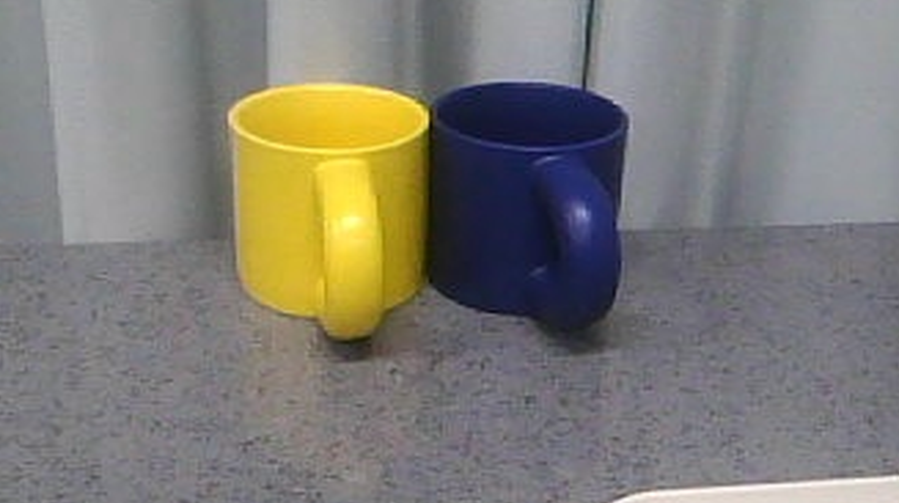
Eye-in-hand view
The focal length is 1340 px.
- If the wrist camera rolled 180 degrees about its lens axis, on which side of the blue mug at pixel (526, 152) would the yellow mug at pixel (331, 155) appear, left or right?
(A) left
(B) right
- (B) right
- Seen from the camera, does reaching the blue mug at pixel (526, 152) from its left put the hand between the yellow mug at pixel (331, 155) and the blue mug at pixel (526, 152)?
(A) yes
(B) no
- (A) yes
